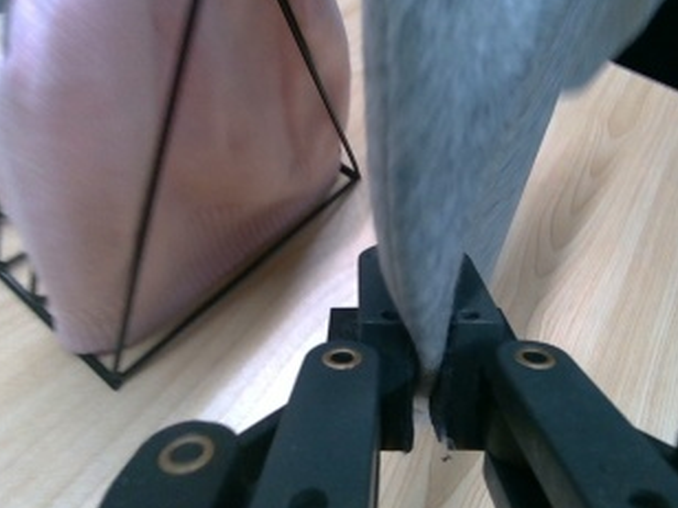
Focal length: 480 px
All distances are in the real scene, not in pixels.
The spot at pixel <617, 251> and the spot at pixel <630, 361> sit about 8.2 centimeters from each other.
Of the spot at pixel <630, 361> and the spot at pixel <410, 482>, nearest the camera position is the spot at pixel <410, 482>.
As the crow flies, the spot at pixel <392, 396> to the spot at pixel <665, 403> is 24.0 centimeters.
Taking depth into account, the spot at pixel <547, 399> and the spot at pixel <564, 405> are 0.2 centimeters apart.
